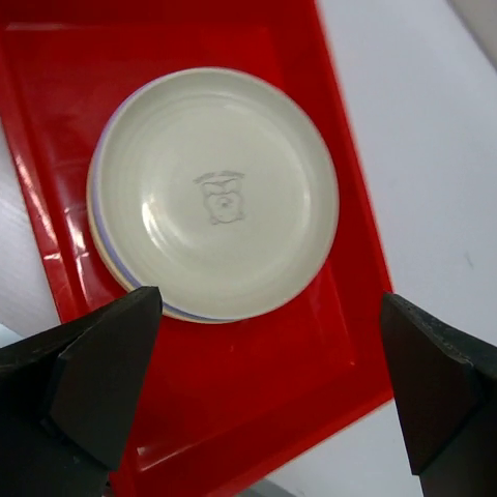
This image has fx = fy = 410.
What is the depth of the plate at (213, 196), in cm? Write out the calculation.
Real size ≈ 19.4 cm
Opposite edges: (213, 68), (213, 321)
Apparent size = 321 - 68 = 253 px
Depth = focal length × real size / apparent size = 410 × 19.4 / 253 = 31.4 cm
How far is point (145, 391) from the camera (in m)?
0.36
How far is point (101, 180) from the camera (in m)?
0.28
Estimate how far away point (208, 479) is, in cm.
32.5
